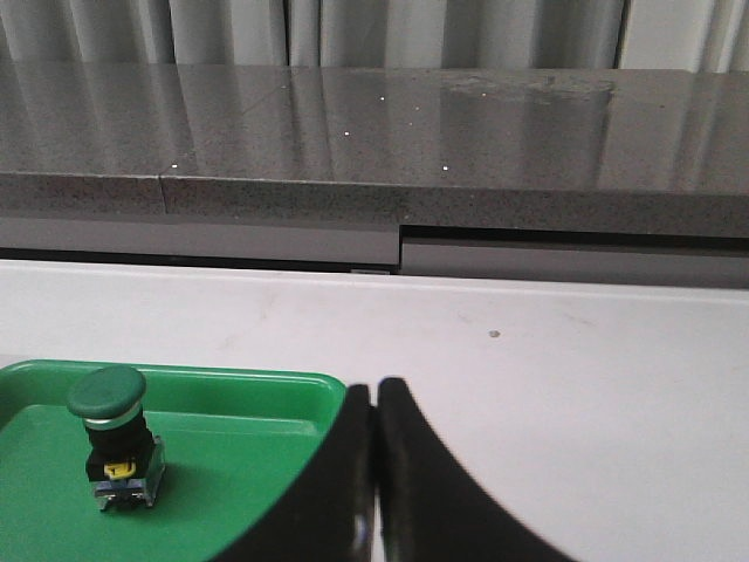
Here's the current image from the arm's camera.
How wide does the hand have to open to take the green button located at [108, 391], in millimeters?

roughly 37 millimeters

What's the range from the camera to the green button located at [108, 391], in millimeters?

roughly 299 millimeters

